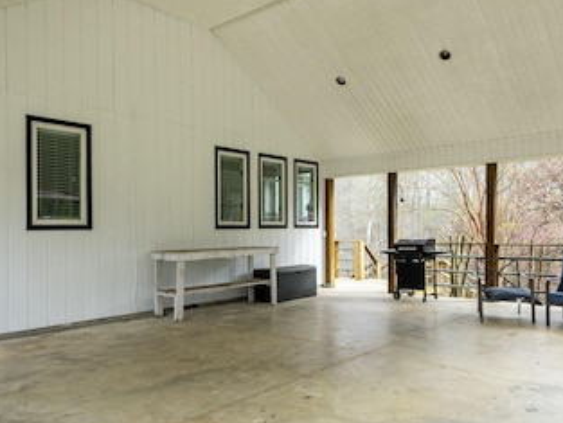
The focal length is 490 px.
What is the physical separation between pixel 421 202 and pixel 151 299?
807 centimetres

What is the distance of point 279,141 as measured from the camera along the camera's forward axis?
8.85 meters

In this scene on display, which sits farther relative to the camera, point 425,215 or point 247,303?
point 425,215

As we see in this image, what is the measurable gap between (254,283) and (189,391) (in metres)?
3.97

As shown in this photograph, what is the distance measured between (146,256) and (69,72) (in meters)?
2.39

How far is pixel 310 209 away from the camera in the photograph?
30.8 feet

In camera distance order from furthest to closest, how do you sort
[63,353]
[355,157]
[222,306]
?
[355,157], [222,306], [63,353]

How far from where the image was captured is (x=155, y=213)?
6.94 metres

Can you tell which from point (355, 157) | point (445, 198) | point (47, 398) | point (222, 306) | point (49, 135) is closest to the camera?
point (47, 398)

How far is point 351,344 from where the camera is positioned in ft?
15.8

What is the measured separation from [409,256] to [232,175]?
10.1 feet

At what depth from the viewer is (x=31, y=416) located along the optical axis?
320 centimetres

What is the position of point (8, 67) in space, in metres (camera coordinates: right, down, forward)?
(-2.83, -1.50, 5.67)

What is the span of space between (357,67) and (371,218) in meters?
7.90

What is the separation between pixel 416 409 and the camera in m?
3.00

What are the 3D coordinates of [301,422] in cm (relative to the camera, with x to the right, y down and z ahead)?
(13, 125, 288)

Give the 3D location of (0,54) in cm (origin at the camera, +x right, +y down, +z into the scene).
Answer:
(-287, -161, 562)

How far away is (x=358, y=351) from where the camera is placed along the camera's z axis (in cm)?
452

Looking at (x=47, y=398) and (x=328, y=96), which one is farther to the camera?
(x=328, y=96)

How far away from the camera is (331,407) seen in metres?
3.09

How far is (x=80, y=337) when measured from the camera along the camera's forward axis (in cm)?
550

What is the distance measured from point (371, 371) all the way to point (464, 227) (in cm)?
834

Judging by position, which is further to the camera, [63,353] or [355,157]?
[355,157]
